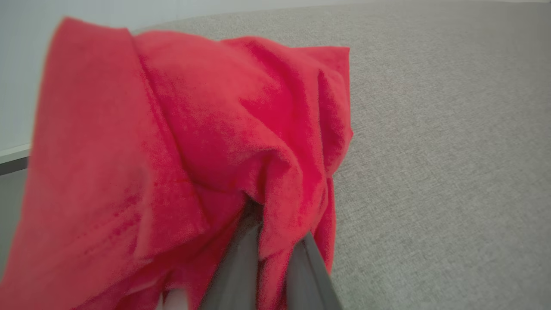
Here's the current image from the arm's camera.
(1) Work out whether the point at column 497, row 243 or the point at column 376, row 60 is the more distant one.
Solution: point at column 376, row 60
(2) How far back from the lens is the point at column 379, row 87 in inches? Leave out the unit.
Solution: 5.9
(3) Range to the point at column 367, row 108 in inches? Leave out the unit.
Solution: 5.6
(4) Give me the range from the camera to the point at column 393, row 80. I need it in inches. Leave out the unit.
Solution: 6.1
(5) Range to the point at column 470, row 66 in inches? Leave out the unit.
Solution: 6.6
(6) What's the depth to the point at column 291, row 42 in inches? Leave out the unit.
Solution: 6.7
